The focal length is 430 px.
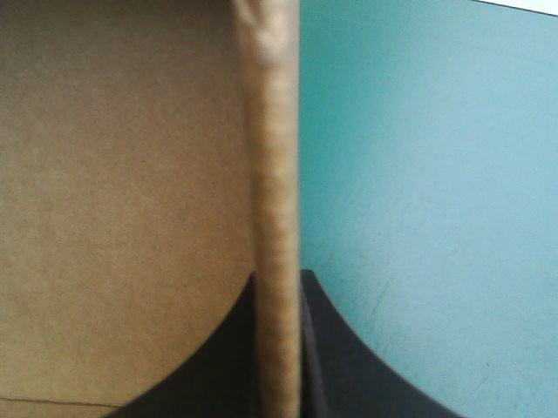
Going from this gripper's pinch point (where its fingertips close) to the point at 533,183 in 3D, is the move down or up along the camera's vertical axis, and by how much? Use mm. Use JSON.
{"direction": "up", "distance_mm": 36}

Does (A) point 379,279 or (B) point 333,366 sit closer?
(B) point 333,366

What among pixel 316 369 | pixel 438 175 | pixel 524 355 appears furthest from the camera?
pixel 438 175

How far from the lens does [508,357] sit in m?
0.29

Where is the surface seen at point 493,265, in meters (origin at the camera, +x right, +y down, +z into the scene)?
(0.157, 0.056, 0.316)

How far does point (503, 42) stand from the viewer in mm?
395

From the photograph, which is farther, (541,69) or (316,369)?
(541,69)

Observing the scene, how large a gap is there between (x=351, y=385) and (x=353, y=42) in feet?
1.33

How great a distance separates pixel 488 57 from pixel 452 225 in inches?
6.59

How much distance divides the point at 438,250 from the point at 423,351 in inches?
2.94

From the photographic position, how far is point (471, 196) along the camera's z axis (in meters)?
0.34

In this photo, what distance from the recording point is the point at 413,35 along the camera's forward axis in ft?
1.37

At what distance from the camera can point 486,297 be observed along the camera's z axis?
30.8cm

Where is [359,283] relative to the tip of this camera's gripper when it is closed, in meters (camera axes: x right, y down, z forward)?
(0.061, 0.040, 0.207)

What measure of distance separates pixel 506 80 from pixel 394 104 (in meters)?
0.10

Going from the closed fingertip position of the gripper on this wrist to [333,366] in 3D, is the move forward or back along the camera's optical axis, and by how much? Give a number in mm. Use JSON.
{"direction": "back", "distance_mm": 48}

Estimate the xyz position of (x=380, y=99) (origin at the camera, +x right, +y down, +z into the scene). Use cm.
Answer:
(9.4, -8.2, 39.4)

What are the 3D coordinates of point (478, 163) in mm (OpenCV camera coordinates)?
(162, -21, 351)

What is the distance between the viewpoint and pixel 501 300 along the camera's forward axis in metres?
0.31

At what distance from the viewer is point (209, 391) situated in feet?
0.21

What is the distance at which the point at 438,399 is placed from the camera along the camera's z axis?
0.945 feet

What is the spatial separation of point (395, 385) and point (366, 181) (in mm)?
301

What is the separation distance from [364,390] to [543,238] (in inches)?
12.16

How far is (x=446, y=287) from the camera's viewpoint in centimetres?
31.6

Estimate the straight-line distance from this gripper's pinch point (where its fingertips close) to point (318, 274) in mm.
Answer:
221

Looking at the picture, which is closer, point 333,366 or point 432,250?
point 333,366

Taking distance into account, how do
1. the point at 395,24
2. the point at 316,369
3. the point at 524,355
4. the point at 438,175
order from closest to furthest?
the point at 316,369 < the point at 524,355 < the point at 438,175 < the point at 395,24
